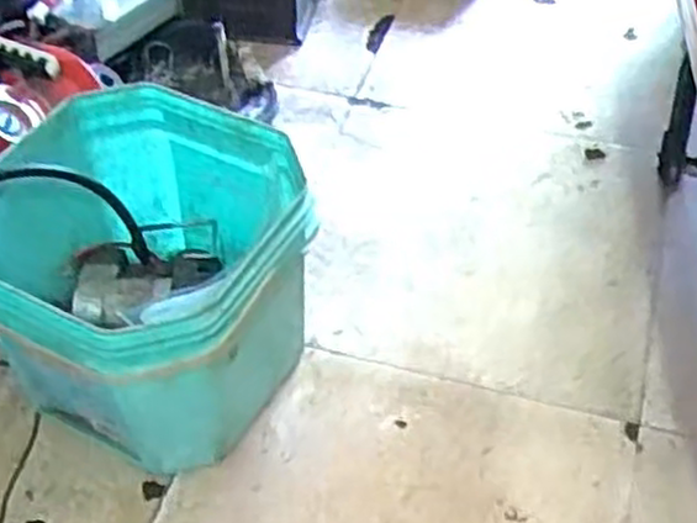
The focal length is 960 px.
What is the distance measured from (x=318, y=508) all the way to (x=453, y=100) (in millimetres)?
623

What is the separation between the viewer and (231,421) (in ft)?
2.836

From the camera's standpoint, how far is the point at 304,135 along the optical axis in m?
1.210

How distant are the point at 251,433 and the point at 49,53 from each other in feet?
1.585

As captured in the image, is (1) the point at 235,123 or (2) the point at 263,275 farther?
(1) the point at 235,123

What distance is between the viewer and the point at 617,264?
105.0cm

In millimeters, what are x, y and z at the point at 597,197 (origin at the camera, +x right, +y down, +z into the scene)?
(288, -73, 1118)

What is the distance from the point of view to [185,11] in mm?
1198

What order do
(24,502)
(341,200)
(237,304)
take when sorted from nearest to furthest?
(237,304) < (24,502) < (341,200)

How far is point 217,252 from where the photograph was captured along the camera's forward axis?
975mm

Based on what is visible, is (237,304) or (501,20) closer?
(237,304)

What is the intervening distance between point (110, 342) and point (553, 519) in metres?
0.409

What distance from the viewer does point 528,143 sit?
3.923 feet

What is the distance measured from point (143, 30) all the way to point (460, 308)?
1.680 ft

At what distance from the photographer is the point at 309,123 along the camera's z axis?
1221mm

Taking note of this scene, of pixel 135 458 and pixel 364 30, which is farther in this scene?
pixel 364 30

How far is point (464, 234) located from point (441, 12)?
0.435m

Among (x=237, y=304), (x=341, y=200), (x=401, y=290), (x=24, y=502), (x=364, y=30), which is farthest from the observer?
(x=364, y=30)

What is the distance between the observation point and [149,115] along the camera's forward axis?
91.0 centimetres

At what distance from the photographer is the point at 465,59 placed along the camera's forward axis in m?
1.324

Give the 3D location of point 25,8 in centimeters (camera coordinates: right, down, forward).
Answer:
(-37.6, -29.5, 111.8)

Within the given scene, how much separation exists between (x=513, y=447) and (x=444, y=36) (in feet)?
2.198

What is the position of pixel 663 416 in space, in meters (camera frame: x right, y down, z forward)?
(0.296, 0.146, 0.912)
